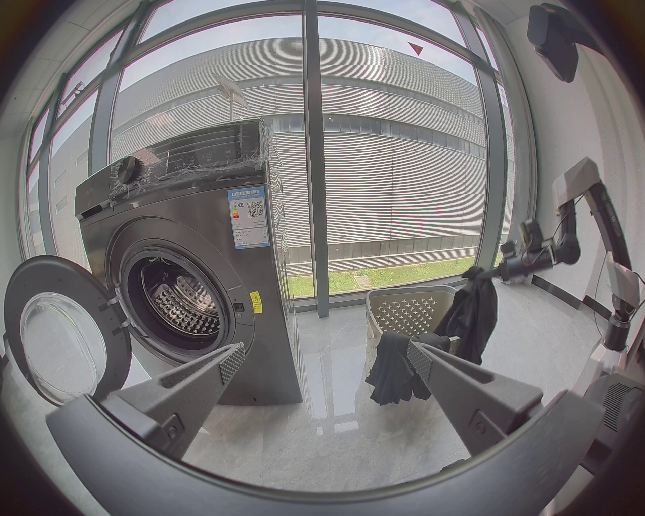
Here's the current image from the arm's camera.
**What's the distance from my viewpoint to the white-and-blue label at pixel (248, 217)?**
29.6 cm.

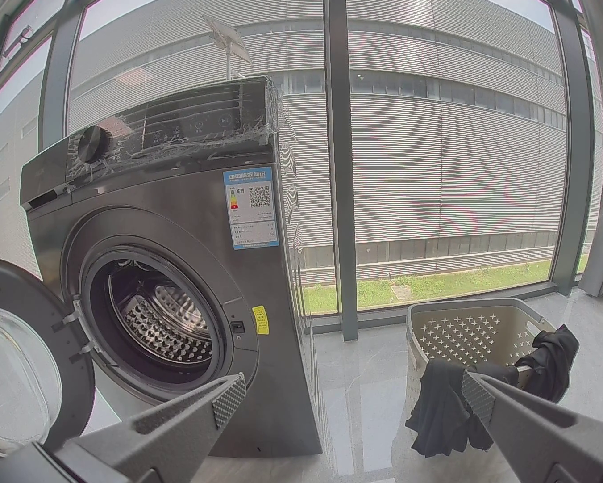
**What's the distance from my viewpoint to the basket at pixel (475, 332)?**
53.6 cm.

